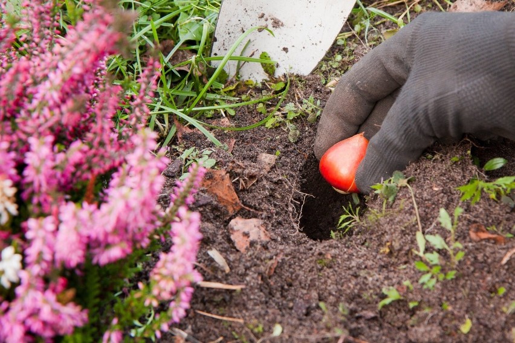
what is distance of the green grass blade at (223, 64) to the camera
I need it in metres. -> 0.488 m.
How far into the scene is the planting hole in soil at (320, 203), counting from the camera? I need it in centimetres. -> Estimated at 49.0 cm.
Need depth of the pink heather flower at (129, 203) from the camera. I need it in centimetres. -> Somewhere near 29.9 cm.
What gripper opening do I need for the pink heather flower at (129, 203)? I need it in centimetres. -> 2.4 cm or so.
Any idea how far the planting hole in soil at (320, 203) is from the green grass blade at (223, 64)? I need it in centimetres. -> It's about 11.9 cm.
